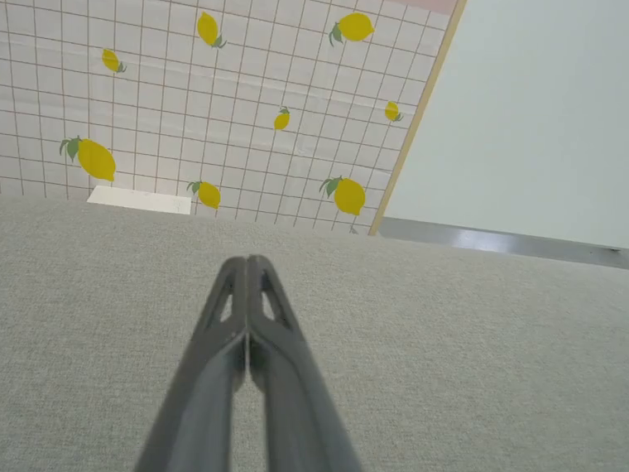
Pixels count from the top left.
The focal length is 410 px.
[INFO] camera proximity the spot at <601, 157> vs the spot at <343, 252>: the spot at <343, 252>
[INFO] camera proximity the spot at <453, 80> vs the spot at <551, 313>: the spot at <551, 313>
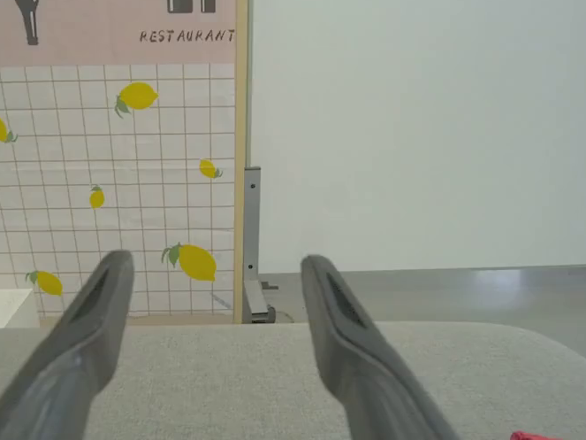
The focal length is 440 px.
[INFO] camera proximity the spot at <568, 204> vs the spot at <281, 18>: the spot at <281, 18>
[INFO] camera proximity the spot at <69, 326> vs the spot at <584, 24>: the spot at <69, 326>
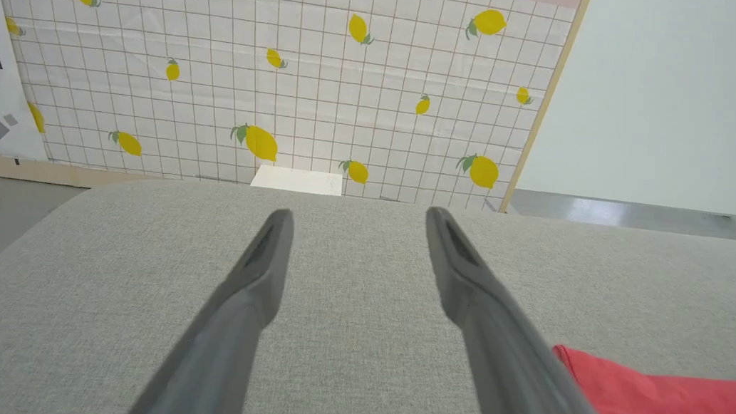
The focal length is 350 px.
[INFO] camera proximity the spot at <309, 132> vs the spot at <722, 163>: the spot at <309, 132>
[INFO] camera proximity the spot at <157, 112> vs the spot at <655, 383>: the spot at <655, 383>
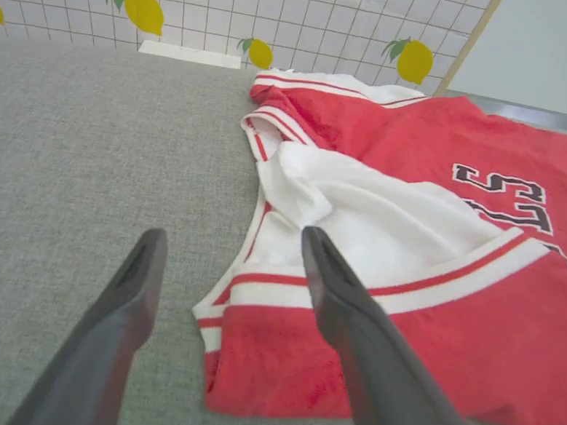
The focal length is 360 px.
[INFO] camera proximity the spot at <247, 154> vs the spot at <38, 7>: the spot at <247, 154>
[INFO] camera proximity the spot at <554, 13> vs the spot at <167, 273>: the spot at <167, 273>
